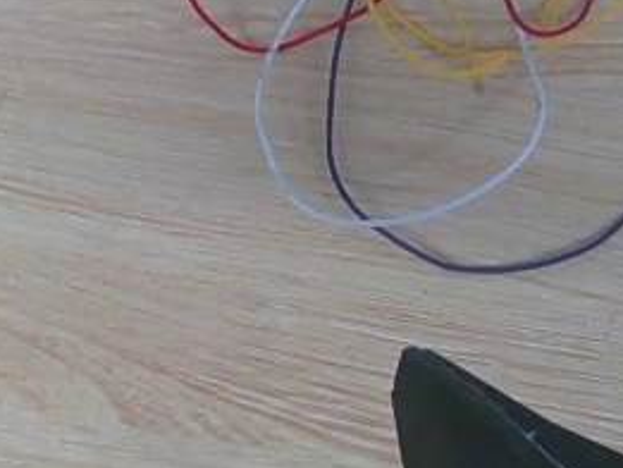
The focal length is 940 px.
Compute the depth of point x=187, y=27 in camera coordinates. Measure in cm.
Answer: 29.5
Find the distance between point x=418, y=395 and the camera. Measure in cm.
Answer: 14.2
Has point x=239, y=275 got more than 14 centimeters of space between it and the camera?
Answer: Yep.
